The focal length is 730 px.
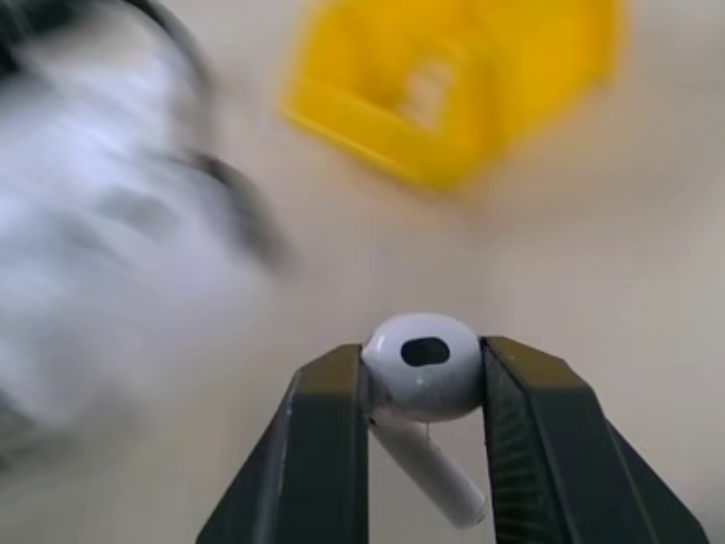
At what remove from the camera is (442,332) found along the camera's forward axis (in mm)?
102

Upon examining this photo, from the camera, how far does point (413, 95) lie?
42.3 centimetres

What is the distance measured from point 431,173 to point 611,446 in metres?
0.29

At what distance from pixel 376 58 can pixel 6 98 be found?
0.26m

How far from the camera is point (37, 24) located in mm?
206

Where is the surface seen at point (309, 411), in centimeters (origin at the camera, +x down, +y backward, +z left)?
(1.4, -7.3, 0.5)

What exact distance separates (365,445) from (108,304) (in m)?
0.08

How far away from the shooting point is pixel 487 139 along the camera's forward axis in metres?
0.36

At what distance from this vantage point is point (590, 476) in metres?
0.06

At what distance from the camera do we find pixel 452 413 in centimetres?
9.8

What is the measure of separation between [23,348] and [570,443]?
105 millimetres

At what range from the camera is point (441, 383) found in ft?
0.32

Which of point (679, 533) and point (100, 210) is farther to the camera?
point (100, 210)

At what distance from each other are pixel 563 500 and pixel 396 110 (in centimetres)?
39.5

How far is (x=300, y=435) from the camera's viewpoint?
70mm

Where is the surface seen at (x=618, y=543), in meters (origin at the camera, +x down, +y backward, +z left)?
(0.022, -0.059, -0.021)

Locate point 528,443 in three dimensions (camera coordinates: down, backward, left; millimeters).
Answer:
(17, -71, -16)

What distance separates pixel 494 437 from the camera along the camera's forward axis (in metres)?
0.09
